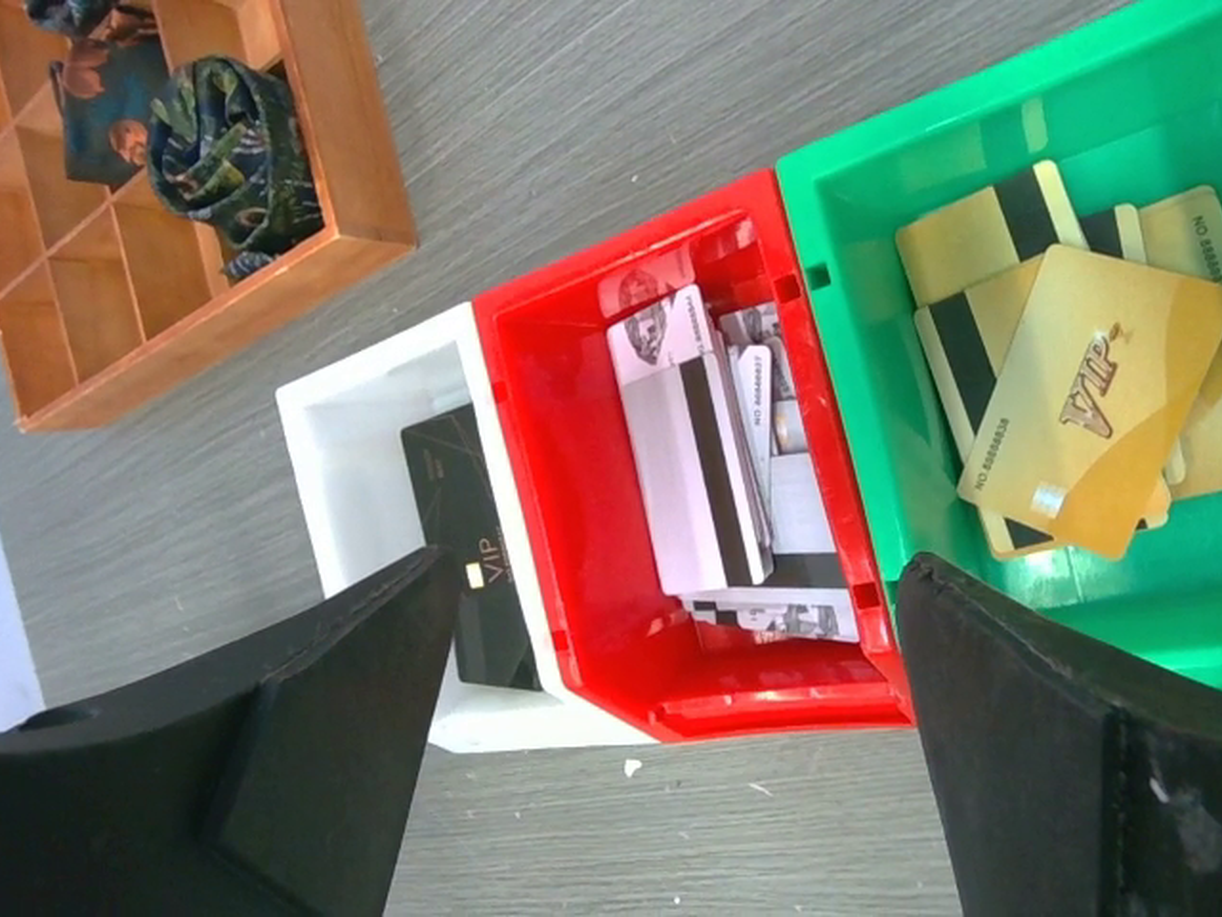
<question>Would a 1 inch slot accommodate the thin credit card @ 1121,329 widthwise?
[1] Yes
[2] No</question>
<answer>[2] No</answer>
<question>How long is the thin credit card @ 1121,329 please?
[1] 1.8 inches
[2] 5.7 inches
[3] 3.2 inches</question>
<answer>[3] 3.2 inches</answer>
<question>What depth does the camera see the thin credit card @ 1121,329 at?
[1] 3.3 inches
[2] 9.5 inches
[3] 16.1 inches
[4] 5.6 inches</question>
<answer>[2] 9.5 inches</answer>
